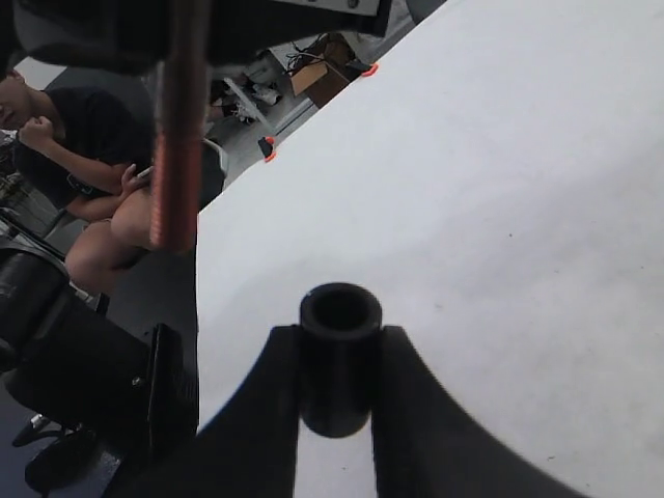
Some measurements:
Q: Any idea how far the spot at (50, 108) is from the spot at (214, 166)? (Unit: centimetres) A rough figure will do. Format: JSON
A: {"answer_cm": 58}
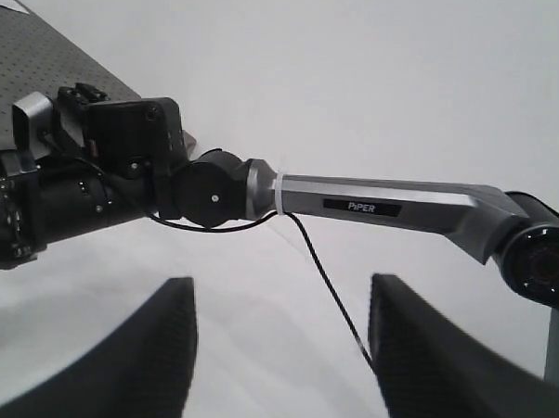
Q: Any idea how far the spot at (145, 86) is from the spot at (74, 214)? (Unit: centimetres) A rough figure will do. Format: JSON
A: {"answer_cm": 75}
